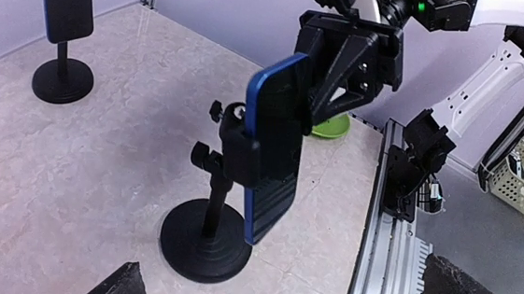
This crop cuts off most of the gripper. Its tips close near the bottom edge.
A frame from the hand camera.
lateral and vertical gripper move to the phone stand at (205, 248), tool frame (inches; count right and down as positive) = -3.4, 8.0
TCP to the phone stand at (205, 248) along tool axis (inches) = 7.5
